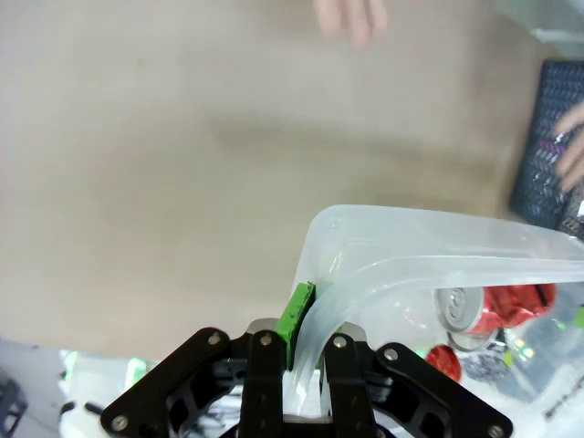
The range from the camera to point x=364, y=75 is 357mm.
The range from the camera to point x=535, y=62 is 380mm.
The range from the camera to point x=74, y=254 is 377mm.
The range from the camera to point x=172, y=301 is 432mm.
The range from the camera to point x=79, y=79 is 297mm.
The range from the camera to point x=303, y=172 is 392mm.
